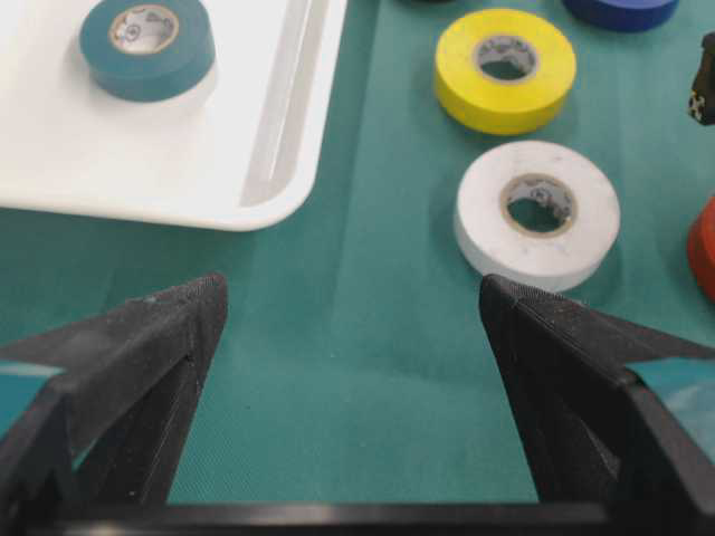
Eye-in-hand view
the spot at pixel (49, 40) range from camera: 0.42 meters
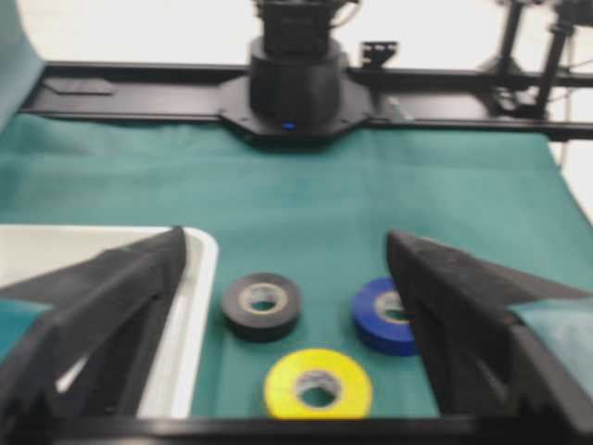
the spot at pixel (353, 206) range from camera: 0.65 meters
